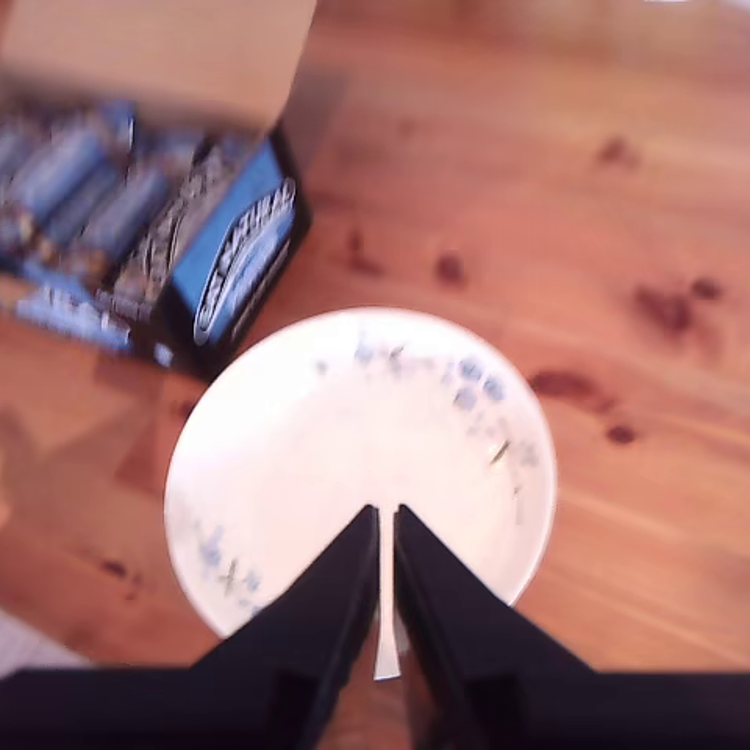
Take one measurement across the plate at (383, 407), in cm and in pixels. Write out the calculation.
True span ≈ 19.2 cm
Edges: (180, 438), (548, 534)
Span in pixels = √((548 − 180)² + (534 − 438)²) = 380 px
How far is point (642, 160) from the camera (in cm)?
47.7
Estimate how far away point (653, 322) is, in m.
0.411
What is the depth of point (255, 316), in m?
0.452
